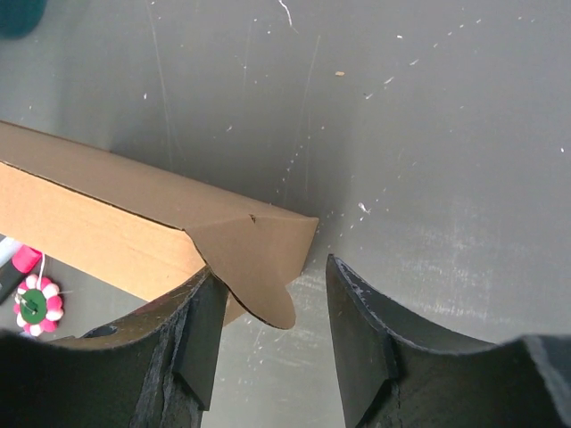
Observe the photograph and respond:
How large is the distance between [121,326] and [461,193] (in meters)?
0.306

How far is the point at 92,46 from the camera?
0.416 m

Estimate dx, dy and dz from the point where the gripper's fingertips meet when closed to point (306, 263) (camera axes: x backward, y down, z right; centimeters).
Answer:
(-19.5, 2.5, 2.4)

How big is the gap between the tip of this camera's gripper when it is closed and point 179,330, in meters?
0.068

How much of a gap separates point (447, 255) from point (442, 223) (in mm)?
29

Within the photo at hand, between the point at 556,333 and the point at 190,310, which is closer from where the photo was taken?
the point at 190,310

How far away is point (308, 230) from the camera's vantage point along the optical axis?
31.2cm

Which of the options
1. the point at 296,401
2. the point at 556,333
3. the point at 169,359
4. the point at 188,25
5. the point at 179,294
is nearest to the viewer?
the point at 169,359

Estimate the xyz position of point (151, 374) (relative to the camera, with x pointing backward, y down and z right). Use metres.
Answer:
(-0.062, 0.028, -0.024)

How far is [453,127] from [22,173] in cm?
32.5

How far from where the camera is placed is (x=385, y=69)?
12.94 inches

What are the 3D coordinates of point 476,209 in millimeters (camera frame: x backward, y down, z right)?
(-307, -6, 169)

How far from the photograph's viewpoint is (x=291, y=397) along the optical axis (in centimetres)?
34.7

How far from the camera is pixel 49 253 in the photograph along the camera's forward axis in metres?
0.200

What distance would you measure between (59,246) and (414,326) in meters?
0.195

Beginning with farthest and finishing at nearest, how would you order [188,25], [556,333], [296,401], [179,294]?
1. [188,25]
2. [296,401]
3. [556,333]
4. [179,294]

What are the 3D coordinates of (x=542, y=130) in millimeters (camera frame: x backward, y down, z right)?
(-295, -74, 219)

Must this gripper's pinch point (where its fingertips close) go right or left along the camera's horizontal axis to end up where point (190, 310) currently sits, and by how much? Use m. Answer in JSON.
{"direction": "left", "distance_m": 0.022}

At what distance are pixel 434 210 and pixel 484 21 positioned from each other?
174mm

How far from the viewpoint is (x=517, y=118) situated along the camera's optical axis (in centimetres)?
30.0

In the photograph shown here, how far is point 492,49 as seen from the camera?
30.6cm

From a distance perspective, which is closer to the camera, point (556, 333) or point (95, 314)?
point (556, 333)

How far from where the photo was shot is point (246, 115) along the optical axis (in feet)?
1.193

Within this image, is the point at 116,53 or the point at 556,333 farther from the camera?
the point at 116,53

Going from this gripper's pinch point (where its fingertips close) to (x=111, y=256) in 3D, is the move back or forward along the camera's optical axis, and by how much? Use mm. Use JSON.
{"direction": "forward", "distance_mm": 33}

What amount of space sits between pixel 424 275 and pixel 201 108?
0.283 m

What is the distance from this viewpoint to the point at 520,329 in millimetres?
297
